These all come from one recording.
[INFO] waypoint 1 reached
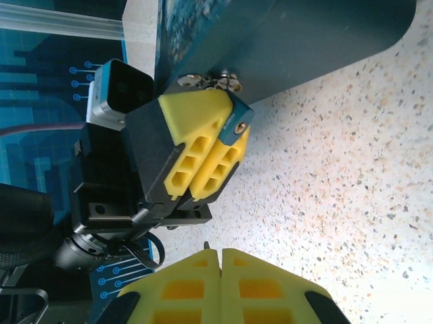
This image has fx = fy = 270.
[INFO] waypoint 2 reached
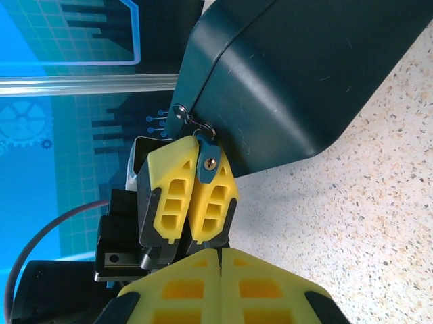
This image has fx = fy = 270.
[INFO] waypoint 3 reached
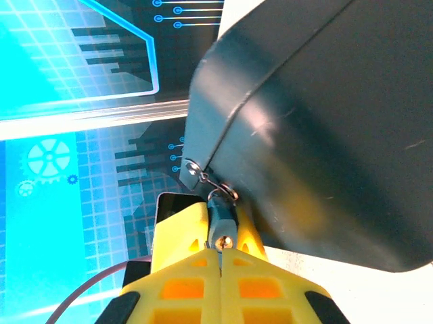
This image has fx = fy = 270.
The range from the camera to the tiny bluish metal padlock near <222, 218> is 0.112 m.
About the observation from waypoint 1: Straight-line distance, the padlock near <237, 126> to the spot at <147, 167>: 0.054 m.
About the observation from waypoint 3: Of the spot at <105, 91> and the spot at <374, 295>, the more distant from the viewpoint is the spot at <105, 91>.
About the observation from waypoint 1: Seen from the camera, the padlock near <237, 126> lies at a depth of 0.147 m.
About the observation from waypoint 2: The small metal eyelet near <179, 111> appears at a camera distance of 0.177 m.
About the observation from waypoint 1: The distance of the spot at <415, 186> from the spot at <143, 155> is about 0.150 m.
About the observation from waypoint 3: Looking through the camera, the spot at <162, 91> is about 0.779 m away.
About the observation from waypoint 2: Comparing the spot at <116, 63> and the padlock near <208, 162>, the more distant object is the spot at <116, 63>.
